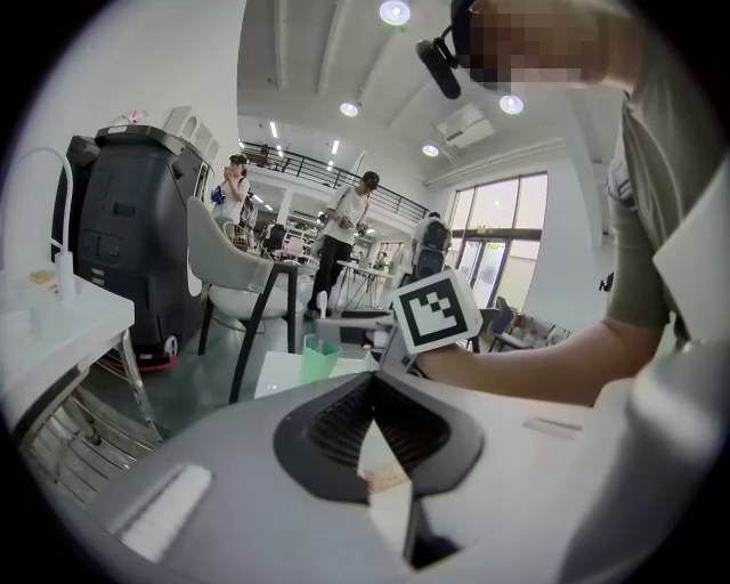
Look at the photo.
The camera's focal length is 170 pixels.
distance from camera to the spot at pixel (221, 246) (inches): 16.7
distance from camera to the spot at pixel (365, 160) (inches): 199.9
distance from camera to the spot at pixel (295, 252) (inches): 197.7
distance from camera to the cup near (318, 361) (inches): 10.2
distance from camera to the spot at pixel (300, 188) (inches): 194.2
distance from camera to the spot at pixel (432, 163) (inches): 209.7
